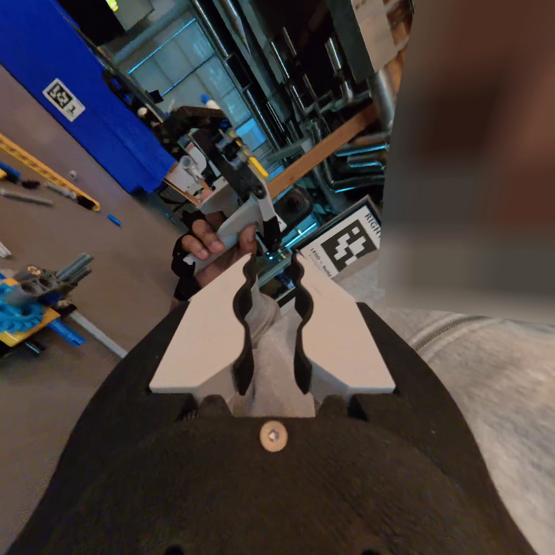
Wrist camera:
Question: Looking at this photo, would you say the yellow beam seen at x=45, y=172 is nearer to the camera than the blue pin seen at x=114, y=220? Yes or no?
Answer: Yes

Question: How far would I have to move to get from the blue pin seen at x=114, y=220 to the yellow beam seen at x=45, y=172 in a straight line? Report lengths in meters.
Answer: 0.070 m

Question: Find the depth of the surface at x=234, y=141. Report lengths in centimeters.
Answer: 14.3 cm

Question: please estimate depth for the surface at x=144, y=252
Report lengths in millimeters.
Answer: 298 mm

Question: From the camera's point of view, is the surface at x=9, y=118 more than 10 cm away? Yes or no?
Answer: Yes

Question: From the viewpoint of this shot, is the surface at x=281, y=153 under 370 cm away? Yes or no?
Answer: No

